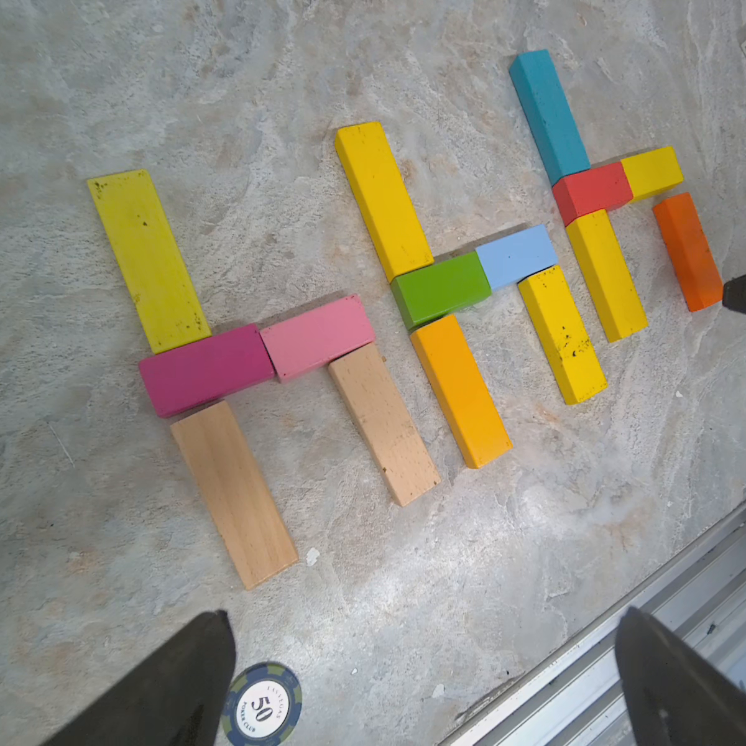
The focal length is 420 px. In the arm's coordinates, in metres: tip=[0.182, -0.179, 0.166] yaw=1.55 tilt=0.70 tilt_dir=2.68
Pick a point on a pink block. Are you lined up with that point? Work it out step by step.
Pink block: pixel (325, 332)
Going straight down, the gripper lands at: (335, 525)
Offset right in the picture ≈ -0.009 m
Offset up in the picture ≈ 0.104 m
Picture right, in the arm's axes = (cos(yaw), sin(yaw)) = (cos(1.55), sin(1.55)) = (0.021, 1.000)
Picture up, in the arm's axes = (-sin(yaw), cos(yaw)) = (-1.000, 0.021)
Move = offset right × picture right + offset up × picture up = -0.009 × (0.021, 1.000) + 0.104 × (-1.000, 0.021) = (-0.104, -0.007) m
New position = tip + move = (0.182, -0.179) + (-0.104, -0.007) = (0.078, -0.186) m
Distance to move = √((-0.104)² + (-0.007)²) = 0.104 m
Lined up (within 0.02 m)? 0.104 ≥ 0.02, so no
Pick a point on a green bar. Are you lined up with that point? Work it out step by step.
Green bar: pixel (441, 288)
Going straight down, the gripper lands at: (335, 525)
Offset right in the picture ≈ 0.062 m
Offset up in the picture ≈ 0.137 m
Picture right, in the arm's axes = (cos(yaw), sin(yaw)) = (cos(1.55), sin(1.55)) = (0.021, 1.000)
Picture up, in the arm's axes = (-sin(yaw), cos(yaw)) = (-1.000, 0.021)
Move = offset right × picture right + offset up × picture up = 0.062 × (0.021, 1.000) + 0.137 × (-1.000, 0.021) = (-0.136, 0.065) m
New position = tip + move = (0.182, -0.179) + (-0.136, 0.065) = (0.046, -0.114) m
Distance to move = √((-0.136)² + 0.065²) = 0.151 m
Lined up (within 0.02 m)? 0.151 ≥ 0.02, so no
